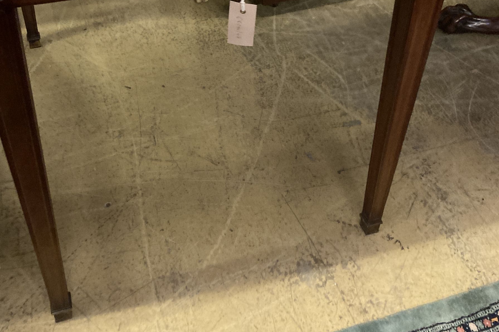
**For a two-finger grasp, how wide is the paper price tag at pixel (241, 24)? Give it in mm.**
roughly 29 mm

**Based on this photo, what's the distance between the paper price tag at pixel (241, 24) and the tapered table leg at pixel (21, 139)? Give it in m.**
That's roughly 0.271 m.

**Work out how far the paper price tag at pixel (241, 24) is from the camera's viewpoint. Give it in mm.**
919 mm from the camera.

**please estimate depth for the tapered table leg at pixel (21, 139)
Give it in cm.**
Maybe 91.3 cm.

